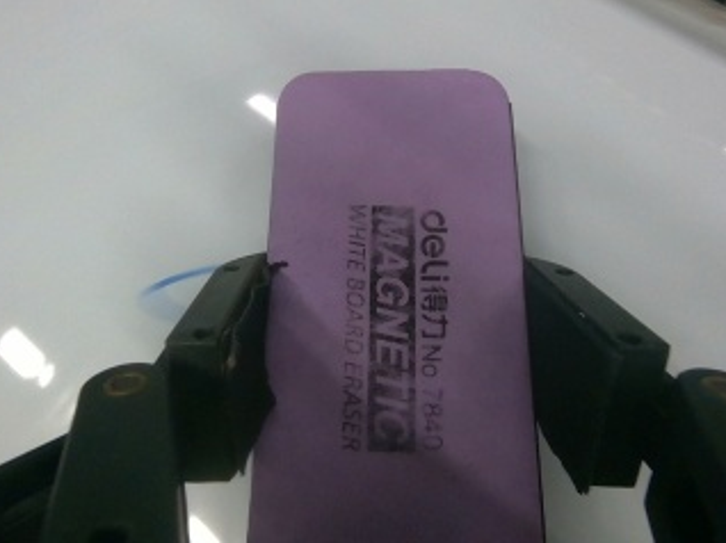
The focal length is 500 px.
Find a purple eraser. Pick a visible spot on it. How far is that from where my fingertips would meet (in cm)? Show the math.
Where the fingertips would meet: pixel (380, 307), depth ≈ 11.2 cm
Purple eraser: pixel (398, 446), depth ≈ 7.8 cm
Ahead = object depth − fingertip depth = 7.8 − 11.2 = -3.4 cm
Right of the fingertips ≈ 0.0 cm
Down from the fingertips ≈ 1.9 cm
Straight-line distance = √(ahead² + right² + down²) = √((-3.4)² + 0.0² + 1.9²) = 3.9 cm
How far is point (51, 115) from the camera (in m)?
0.140
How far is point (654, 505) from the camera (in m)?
0.067
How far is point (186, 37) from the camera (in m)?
0.145
